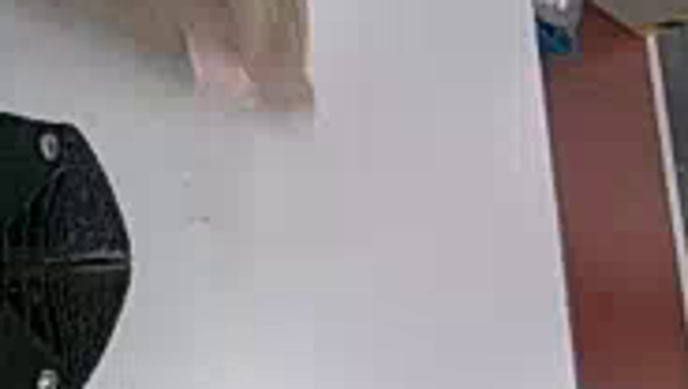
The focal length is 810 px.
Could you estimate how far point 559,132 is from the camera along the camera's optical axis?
2400 millimetres

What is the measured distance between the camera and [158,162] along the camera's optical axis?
0.300 metres

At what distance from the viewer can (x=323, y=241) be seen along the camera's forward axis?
1.150 feet

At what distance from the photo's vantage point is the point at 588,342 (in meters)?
2.269

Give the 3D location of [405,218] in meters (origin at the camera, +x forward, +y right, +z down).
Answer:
(0.393, 0.031, 0.012)

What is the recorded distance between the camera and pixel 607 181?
8.466ft

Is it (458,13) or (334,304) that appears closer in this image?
(334,304)

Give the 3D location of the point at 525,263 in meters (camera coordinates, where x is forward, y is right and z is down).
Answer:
(0.460, 0.105, 0.040)

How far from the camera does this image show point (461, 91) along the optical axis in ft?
1.482

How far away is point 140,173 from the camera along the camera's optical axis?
11.58 inches

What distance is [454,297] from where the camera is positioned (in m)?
0.406

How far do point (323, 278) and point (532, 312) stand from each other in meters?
0.163

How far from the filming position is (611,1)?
2.677m

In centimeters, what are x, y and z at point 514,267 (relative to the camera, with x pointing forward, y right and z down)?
(45.2, 9.7, 4.2)

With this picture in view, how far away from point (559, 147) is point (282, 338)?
2171 mm

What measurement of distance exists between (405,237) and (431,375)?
0.221 ft

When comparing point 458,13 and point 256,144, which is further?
point 458,13

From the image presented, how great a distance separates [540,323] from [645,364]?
7.473ft

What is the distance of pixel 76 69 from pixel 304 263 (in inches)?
4.55

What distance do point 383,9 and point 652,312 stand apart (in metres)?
2.500
